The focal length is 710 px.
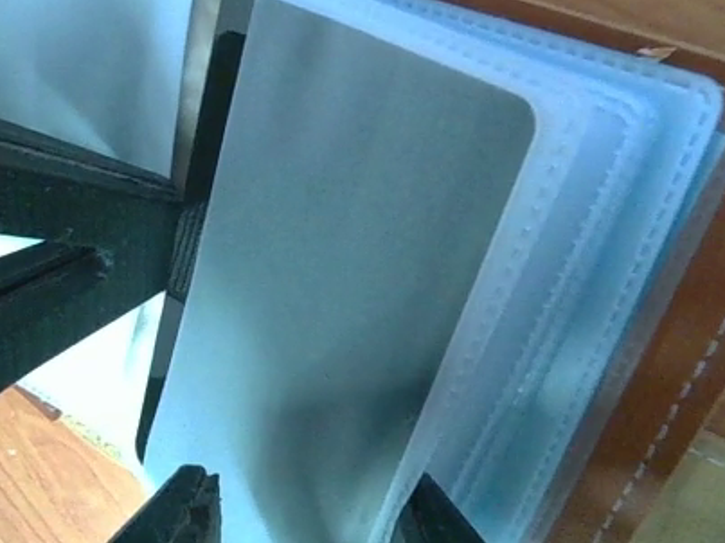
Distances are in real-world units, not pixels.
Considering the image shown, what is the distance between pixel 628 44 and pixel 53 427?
0.137 metres

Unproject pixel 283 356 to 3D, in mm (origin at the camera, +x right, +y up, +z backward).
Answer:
(-12, -13, -105)

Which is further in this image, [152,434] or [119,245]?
[152,434]

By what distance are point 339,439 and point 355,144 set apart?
42 millimetres

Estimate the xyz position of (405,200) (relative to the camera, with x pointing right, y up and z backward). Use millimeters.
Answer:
(5, 9, -92)

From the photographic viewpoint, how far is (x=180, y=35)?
0.109 metres

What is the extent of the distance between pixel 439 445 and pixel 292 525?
1.19 inches

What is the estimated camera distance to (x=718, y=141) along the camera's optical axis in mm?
82

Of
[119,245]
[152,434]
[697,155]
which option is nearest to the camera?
[697,155]

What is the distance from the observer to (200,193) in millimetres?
111

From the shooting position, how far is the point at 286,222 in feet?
0.334

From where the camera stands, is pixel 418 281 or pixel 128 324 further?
pixel 128 324

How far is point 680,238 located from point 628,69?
0.068 ft

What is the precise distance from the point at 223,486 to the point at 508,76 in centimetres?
7.7

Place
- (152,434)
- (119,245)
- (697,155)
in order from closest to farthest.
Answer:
(697,155), (119,245), (152,434)

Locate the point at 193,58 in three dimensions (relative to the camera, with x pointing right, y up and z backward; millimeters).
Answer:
(-27, 34, -108)

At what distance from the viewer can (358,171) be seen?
9.4 cm

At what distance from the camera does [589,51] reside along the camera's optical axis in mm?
83

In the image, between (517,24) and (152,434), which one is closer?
(517,24)

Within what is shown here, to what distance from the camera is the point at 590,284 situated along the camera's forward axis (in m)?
0.089

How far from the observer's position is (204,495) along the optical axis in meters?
0.084

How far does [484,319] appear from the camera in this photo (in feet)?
0.291

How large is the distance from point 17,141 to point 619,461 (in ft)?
0.312
